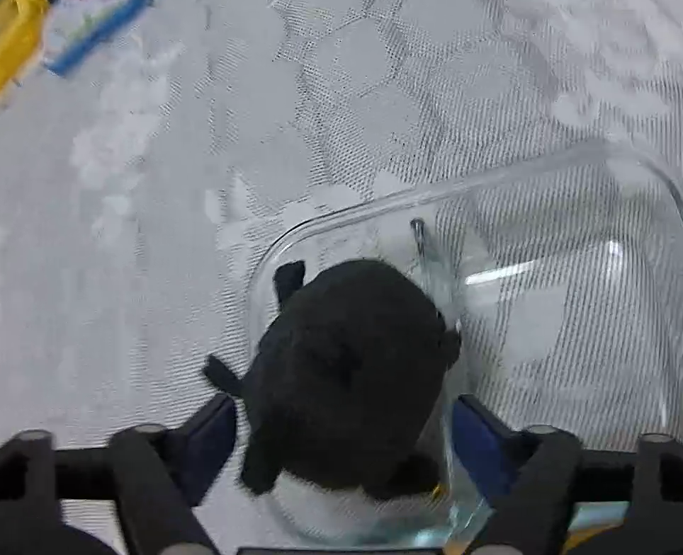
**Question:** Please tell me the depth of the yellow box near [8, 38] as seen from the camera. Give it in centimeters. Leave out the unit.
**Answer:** 55.5

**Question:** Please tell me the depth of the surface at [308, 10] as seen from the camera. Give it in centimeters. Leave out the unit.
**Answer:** 37.9

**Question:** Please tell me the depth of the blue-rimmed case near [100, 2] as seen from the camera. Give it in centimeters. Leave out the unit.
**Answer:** 48.8

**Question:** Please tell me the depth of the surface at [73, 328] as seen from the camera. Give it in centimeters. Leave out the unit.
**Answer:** 35.8

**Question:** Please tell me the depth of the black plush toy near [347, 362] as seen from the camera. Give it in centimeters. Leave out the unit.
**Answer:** 15.1

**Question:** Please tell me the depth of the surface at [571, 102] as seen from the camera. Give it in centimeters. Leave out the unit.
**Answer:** 26.0

